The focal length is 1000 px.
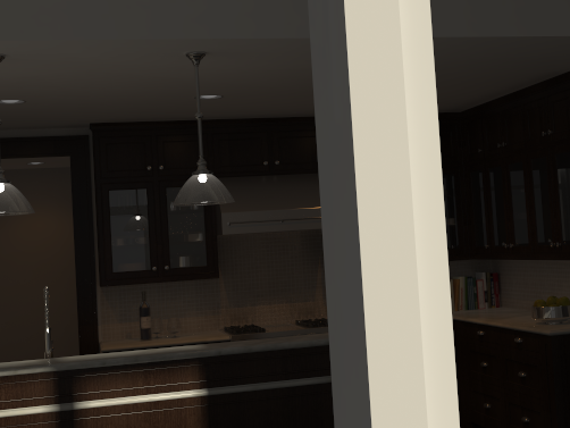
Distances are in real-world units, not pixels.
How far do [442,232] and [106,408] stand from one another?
3860mm

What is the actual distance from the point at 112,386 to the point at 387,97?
12.9 ft

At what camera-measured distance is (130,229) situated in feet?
25.7

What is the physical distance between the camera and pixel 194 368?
4.88 meters

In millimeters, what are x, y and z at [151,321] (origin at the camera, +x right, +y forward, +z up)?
(-1024, 7883, -830)

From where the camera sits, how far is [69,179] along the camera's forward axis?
37.8 ft

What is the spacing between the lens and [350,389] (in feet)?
3.75

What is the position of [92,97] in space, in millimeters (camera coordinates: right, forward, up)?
(-1226, 6503, 751)

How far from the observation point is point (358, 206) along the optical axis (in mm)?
1079

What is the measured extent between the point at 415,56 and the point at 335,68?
0.34 feet

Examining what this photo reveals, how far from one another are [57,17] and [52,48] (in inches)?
8.7

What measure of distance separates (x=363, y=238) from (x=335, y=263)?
0.11 meters

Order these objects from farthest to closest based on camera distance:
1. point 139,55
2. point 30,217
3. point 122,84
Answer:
1. point 30,217
2. point 122,84
3. point 139,55

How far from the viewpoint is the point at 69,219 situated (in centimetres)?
1149

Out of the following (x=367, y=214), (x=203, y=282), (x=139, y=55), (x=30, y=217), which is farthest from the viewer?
(x=30, y=217)

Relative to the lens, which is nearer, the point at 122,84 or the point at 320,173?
the point at 320,173

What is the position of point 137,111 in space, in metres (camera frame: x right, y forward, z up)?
(-1.05, 7.30, 0.74)

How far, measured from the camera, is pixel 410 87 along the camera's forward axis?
3.83 feet

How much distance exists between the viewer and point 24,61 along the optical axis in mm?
5218

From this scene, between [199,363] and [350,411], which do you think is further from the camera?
[199,363]

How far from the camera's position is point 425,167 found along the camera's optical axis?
1166 millimetres

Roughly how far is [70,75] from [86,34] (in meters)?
0.96

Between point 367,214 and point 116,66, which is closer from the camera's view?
point 367,214
